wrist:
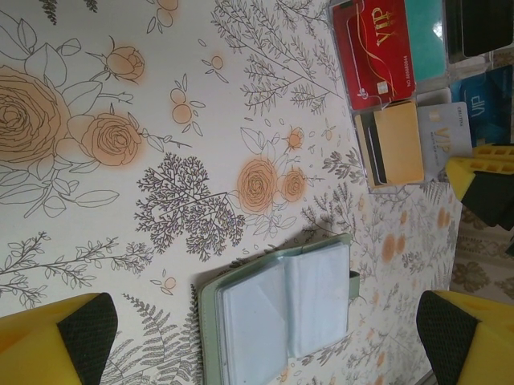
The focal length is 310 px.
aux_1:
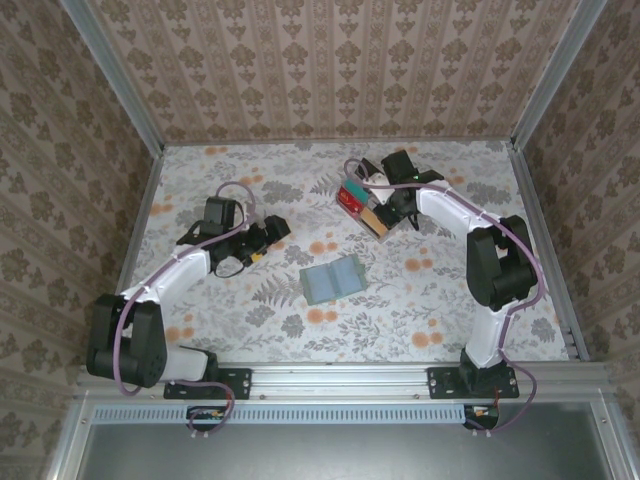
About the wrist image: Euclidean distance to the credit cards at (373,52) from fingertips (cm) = 25.9
